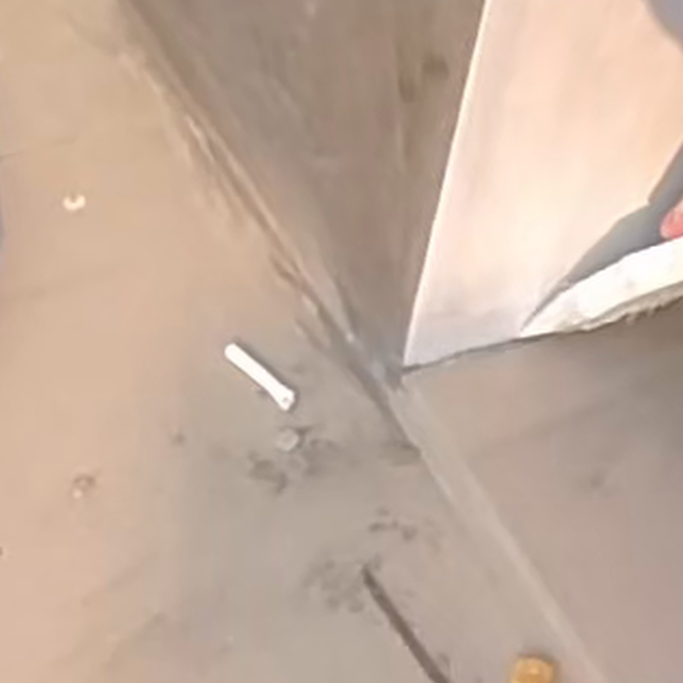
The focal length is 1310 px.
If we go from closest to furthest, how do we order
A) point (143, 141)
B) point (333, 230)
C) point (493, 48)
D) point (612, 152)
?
point (493, 48), point (612, 152), point (333, 230), point (143, 141)

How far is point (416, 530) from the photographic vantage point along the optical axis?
0.494m

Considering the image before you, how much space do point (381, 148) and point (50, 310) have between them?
0.542 ft

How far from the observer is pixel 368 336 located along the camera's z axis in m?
0.528

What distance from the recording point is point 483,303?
504 millimetres

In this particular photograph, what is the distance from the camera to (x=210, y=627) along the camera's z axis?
461 mm

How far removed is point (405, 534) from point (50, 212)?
22.3 centimetres

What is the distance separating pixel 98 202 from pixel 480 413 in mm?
209

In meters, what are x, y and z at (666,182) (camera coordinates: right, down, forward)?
(0.122, -0.059, 0.499)

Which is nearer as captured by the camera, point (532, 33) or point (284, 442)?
point (532, 33)

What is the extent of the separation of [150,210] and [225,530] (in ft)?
0.579

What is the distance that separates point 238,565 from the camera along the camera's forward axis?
48.0cm

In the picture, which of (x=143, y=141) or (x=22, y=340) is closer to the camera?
(x=22, y=340)

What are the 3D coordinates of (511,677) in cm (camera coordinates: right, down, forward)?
(5.9, 11.7, 45.3)

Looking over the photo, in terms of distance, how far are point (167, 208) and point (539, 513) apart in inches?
9.16

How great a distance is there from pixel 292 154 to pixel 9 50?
20.3cm

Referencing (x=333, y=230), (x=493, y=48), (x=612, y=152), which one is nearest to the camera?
(x=493, y=48)

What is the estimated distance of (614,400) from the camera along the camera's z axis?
0.504 meters

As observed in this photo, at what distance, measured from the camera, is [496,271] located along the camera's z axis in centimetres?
48.9

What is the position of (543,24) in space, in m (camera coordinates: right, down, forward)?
(0.062, -0.096, 0.407)

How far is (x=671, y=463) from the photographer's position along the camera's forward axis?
1.615ft

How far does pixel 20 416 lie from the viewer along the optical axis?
0.510 meters

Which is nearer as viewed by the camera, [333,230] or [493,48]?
[493,48]
